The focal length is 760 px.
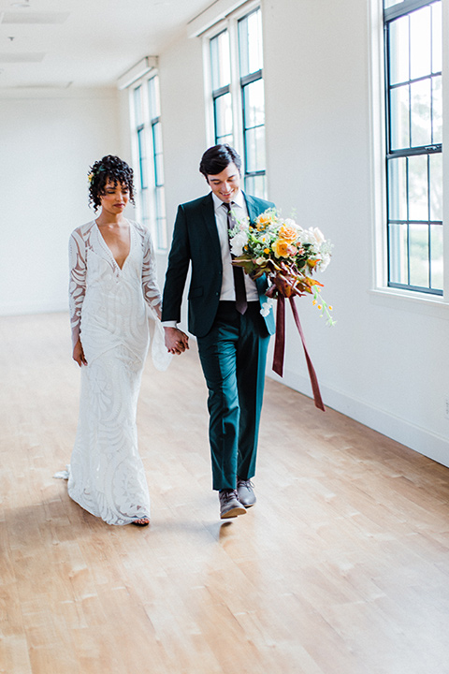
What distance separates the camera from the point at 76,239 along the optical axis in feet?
11.4

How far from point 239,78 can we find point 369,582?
515 cm

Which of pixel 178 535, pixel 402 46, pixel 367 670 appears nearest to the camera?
pixel 367 670

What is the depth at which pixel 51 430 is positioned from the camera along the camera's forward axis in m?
5.14

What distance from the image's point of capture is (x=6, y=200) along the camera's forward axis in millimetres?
12031

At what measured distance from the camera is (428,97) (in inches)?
161

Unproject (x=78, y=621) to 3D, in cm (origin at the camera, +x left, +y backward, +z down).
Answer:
(51, -262, 99)

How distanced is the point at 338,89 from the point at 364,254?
3.58 feet

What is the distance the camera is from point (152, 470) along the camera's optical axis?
13.8 feet

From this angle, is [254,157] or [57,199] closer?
[254,157]

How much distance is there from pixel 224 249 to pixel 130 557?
1372mm

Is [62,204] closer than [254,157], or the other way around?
[254,157]

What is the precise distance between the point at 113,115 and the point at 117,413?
9699mm

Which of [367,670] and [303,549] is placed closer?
[367,670]

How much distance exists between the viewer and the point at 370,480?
385 cm

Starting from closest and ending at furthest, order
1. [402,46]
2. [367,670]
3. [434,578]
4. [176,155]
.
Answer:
1. [367,670]
2. [434,578]
3. [402,46]
4. [176,155]

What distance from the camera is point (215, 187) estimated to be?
131 inches

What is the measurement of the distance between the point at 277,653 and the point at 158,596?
0.58m

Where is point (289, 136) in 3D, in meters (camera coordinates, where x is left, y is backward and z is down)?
(-0.49, -5.70, -1.51)

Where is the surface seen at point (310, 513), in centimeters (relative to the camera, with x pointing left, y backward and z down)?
(-39, -348, 81)

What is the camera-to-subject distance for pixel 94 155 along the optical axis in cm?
1235

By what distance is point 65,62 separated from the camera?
31.9 ft

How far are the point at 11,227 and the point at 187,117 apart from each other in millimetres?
4878
